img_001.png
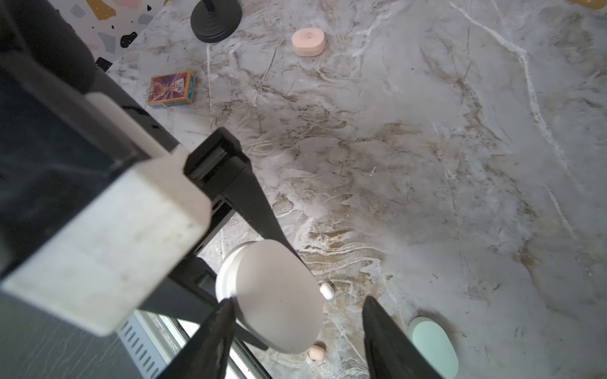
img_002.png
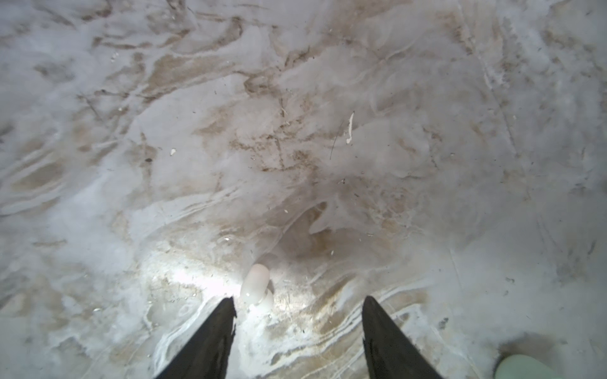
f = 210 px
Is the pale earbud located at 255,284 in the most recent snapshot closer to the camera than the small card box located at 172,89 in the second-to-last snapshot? yep
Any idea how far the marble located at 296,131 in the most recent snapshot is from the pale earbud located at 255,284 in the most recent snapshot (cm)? 9.4 centimeters
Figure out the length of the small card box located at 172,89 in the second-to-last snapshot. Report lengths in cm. 9.6 centimeters
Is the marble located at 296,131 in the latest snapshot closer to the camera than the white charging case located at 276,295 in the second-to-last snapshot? nope
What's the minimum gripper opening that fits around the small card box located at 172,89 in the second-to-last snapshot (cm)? 6.4 centimeters
